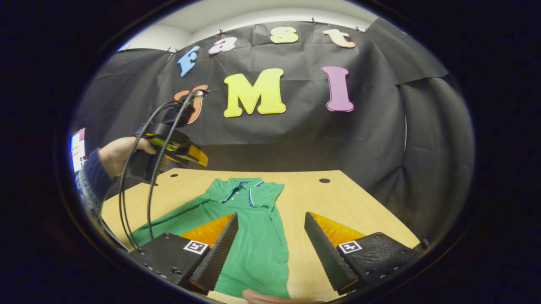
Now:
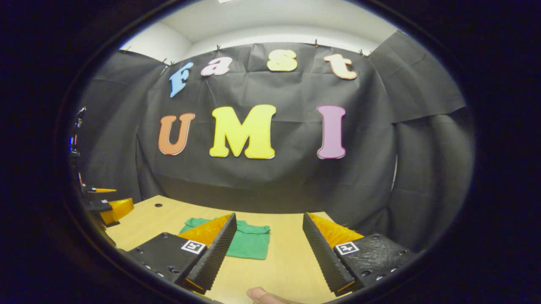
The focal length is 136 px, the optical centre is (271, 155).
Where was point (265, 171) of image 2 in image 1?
[278, 125]
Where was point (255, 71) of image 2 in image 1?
[259, 44]
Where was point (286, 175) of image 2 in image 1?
[299, 128]
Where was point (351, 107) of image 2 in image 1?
[353, 69]
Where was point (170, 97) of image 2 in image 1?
[180, 76]
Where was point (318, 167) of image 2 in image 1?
[329, 120]
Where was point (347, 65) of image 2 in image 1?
[345, 37]
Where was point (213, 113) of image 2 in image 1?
[225, 80]
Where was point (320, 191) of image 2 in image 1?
[333, 144]
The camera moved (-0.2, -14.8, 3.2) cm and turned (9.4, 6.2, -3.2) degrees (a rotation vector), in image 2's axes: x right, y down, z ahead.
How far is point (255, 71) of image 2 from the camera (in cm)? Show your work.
In image 1: (259, 44)
Lens distortion: too large to triangulate
Depth by eye ~ 74.8 cm
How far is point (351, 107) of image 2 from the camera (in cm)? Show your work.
In image 1: (353, 69)
Lens distortion: too large to triangulate
Depth by eye ~ 65.0 cm
